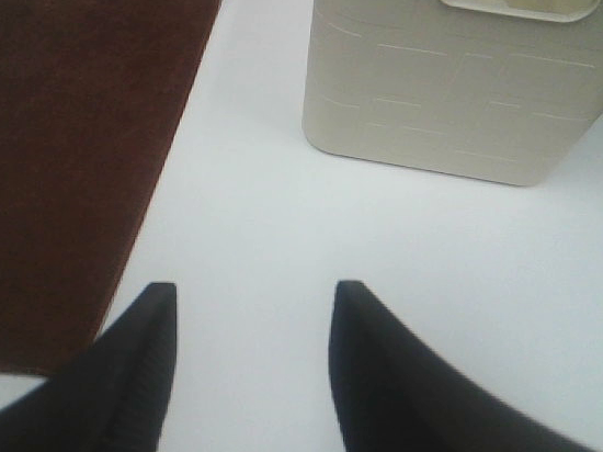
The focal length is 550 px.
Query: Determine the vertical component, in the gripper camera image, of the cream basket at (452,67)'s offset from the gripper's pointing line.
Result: Up: 0.4 in
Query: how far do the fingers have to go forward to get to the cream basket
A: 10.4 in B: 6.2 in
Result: A
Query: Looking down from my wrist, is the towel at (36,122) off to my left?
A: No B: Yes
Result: B
